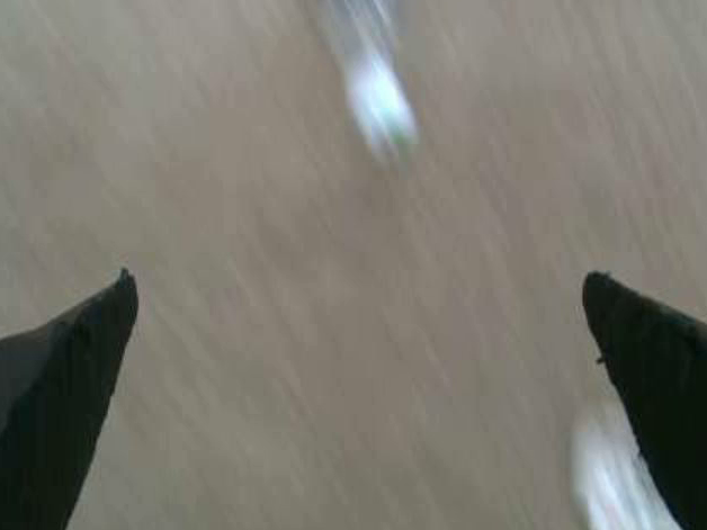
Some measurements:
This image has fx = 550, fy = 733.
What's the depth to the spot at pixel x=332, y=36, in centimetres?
37.7 cm
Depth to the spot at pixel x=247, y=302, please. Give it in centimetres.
35.9 cm
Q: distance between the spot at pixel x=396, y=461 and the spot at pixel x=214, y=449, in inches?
4.7 in
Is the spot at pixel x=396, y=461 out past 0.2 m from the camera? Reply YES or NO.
YES
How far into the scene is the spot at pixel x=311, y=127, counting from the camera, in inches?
14.5 in
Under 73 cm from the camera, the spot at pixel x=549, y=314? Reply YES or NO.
YES
